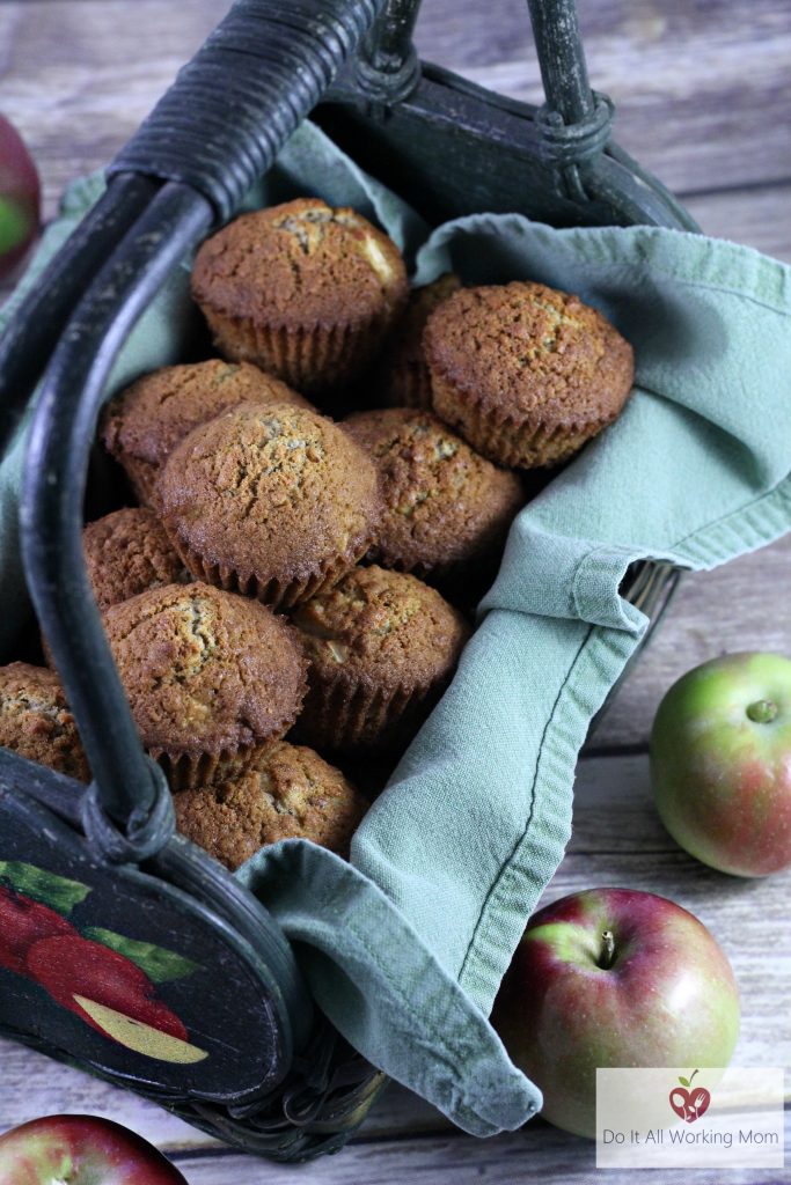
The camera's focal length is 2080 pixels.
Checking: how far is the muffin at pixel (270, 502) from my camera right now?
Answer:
Close to 25.9 in.
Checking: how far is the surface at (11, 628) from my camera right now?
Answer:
Close to 27.6 in.
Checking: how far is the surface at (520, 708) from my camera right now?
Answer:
Close to 25.7 in.
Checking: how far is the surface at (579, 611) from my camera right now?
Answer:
Close to 26.3 in.
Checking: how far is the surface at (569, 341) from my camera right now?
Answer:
Close to 28.2 in.
